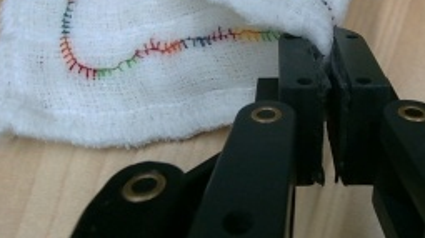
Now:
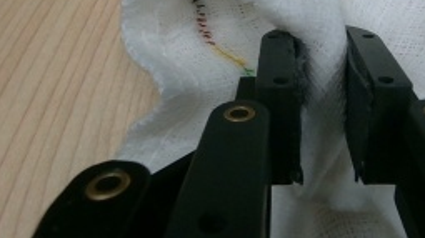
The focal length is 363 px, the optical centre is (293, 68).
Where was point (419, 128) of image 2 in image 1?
on the gripper
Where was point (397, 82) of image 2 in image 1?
on the gripper
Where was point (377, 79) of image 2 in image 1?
on the gripper
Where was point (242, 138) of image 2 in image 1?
on the gripper
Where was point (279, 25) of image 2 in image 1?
on the gripper
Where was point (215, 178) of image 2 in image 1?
on the gripper
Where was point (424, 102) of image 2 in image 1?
on the gripper
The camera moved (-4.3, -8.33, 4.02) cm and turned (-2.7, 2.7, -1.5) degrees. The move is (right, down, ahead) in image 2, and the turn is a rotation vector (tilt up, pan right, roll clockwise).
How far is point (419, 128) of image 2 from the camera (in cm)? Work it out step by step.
Match in image 1: it moves with the camera, so can't triangulate
Estimated depth ≈ 6.7 cm
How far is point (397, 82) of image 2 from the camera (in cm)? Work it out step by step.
Match in image 1: it moves with the camera, so can't triangulate
Estimated depth ≈ 7.4 cm
